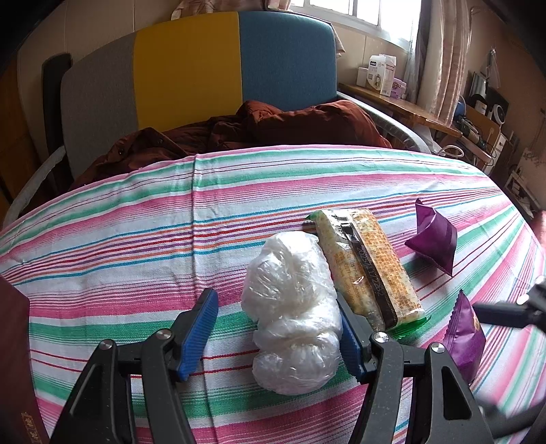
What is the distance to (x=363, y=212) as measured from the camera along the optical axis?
15.5 centimetres

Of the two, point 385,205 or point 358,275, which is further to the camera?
point 385,205

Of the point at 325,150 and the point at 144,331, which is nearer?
the point at 144,331

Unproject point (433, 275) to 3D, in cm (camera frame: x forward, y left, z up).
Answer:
(13.7, -13.7, -3.1)

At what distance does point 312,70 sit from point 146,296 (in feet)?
2.758

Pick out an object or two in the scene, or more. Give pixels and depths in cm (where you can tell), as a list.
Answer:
- dark red book [13, 358]
- white crumpled plastic bag [293, 314]: 8.2 cm
- cracker pack [370, 268]: 11.9 cm
- striped cloth [136, 239]: 14.4 cm
- brown jacket [273, 126]: 38.9 cm

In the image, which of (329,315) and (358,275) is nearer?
(329,315)

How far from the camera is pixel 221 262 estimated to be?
136mm

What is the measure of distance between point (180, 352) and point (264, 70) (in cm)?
78.7

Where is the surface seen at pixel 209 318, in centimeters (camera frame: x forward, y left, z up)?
(9.9, 3.2, -4.1)

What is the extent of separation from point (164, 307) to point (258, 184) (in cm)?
13.6

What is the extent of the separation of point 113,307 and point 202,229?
9.0 centimetres

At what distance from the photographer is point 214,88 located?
21.61 inches

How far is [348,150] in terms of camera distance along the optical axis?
0.859 ft

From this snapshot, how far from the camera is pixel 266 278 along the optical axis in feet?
0.292

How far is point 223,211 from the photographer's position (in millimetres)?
169

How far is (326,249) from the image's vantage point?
0.140 metres

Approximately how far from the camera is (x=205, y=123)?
57.4 centimetres
